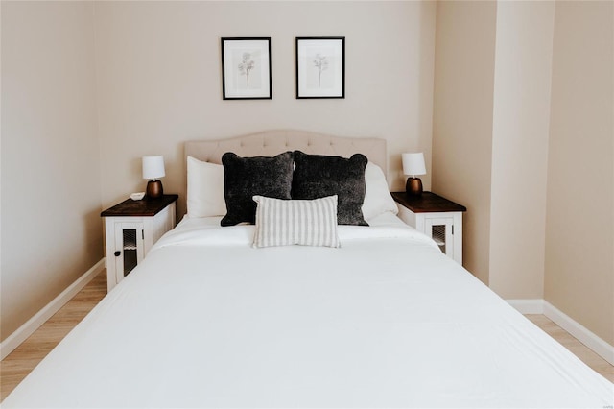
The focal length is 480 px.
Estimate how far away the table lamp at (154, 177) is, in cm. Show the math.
Edge pixels: (152, 155), (154, 198)
Actual size ≈ 32.1 cm
Size in the image = sqrt((154 - 152)^2 + (198 - 155)^2) = 43 px
Distance from the camera = focal length * actual size / size in the image = 480 * 32.1 / 43 = 358.3 cm
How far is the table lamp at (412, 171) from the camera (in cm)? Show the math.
Edge pixels: (411, 152), (418, 196)
Actual size ≈ 33.7 cm
Size in the image = sqrt((418 - 411)^2 + (196 - 152)^2) = 45 px
Distance from the camera = focal length * actual size / size in the image = 480 * 33.7 / 45 = 359.5 cm
